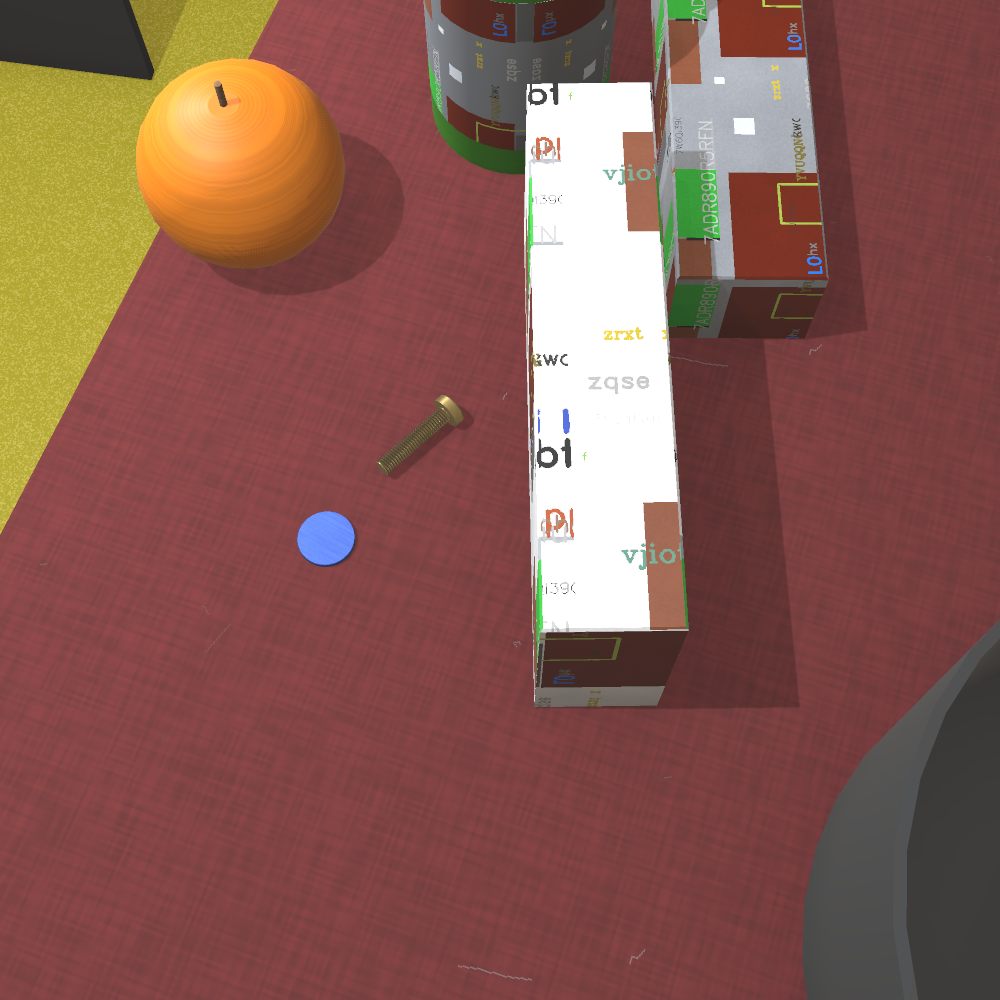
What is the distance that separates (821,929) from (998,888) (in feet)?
0.220

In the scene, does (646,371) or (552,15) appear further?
(552,15)

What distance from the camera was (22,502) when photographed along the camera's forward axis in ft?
1.523

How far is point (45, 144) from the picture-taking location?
5.138ft

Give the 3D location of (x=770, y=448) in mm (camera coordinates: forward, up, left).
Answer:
(470, 18, -94)

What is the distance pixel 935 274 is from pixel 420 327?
0.190 meters

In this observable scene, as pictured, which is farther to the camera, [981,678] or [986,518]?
[986,518]

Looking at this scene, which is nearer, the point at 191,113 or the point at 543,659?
the point at 543,659

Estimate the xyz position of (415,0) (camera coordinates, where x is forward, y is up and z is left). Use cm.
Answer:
(54.7, 20.2, 3.4)

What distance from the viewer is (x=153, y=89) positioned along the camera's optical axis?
1.595 metres

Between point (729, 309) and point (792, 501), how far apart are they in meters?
0.070

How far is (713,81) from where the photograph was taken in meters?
0.480

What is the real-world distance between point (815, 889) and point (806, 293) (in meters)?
0.194

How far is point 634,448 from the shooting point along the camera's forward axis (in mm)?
378

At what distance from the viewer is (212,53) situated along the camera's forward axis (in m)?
1.615

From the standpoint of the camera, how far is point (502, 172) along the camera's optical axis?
0.514 metres

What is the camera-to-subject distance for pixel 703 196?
461mm
